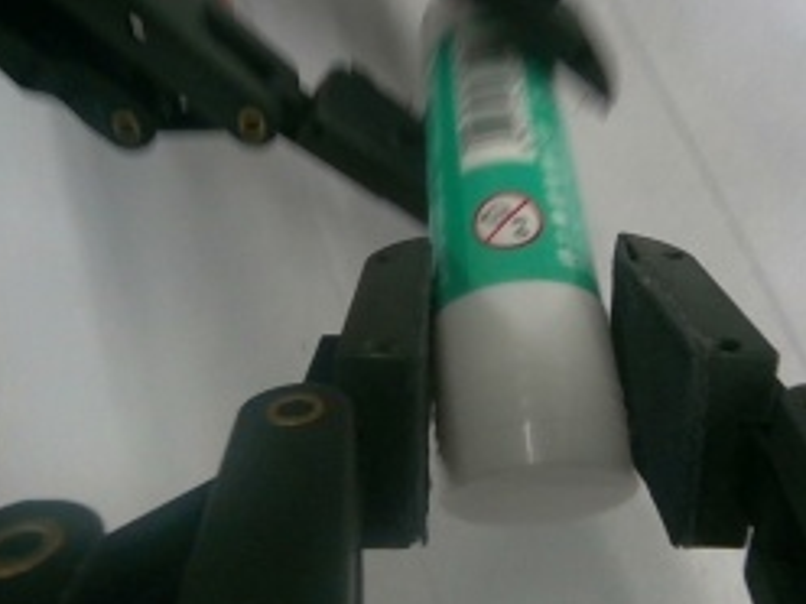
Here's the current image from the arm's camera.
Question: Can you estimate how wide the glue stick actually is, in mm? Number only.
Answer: 19

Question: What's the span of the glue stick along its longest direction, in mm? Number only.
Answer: 64

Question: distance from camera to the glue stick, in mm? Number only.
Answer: 79

